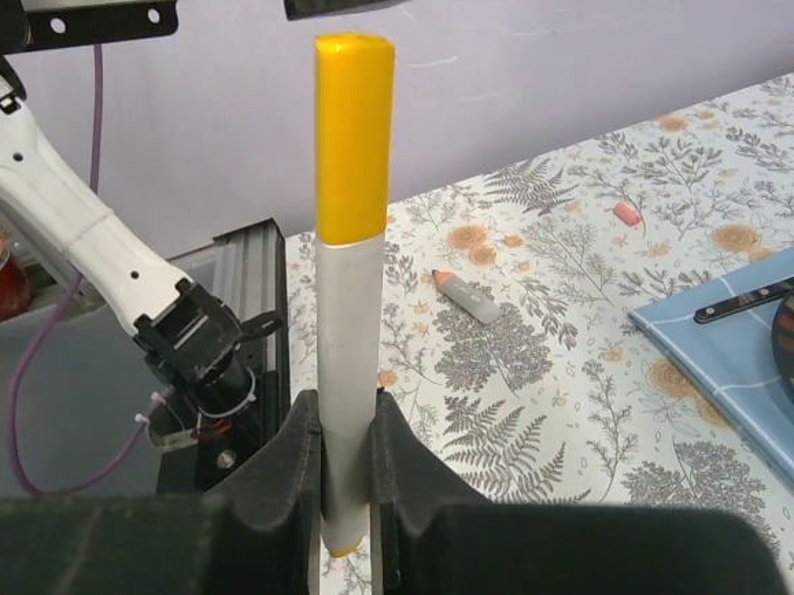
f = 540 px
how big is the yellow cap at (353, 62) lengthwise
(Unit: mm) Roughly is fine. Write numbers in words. thirty-one millimetres
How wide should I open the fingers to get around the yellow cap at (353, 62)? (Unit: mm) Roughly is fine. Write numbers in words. twelve millimetres
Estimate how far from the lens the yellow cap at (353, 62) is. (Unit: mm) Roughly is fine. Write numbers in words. seventy-six millimetres
